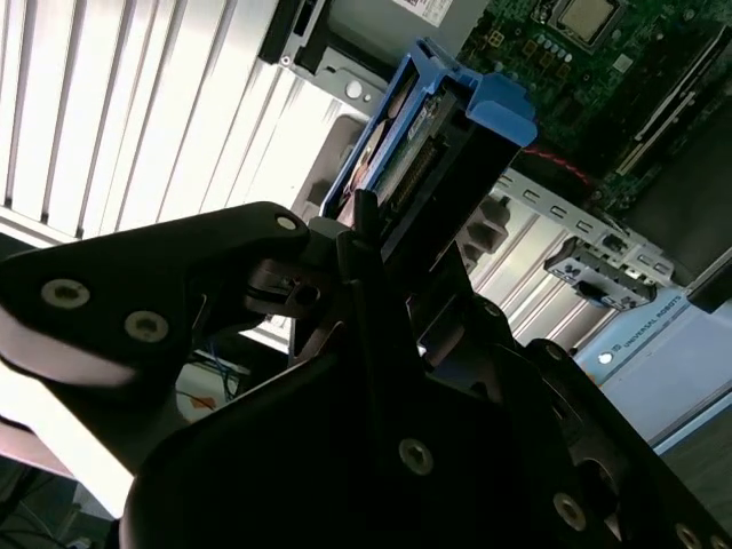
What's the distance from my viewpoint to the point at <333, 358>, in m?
~0.086 m
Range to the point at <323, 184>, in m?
~0.470 m
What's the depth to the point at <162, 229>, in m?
~0.090 m
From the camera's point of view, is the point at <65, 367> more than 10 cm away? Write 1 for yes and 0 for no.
0
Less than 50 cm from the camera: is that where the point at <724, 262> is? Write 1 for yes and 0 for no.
1
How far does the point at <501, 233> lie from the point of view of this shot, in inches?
~17.7 in
